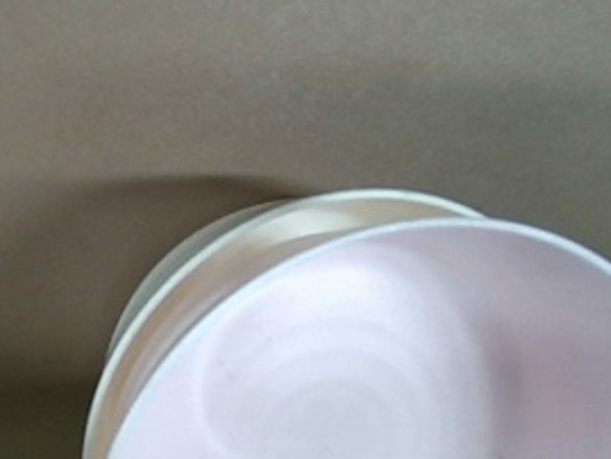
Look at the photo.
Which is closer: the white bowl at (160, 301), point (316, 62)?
the white bowl at (160, 301)

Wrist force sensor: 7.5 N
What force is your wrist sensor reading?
7.5 N

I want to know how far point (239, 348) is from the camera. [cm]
19.5 centimeters

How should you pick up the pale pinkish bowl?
Grip its rim gently.

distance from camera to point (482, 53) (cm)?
23.4 centimeters

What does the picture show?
It shows a close view of pale, round bowls stacked inside one another, with a pinkish-white one on top, against a plain brownish-grey surface.

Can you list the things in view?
I can see a few pale, round bowls nested together on a plain brownish surface.

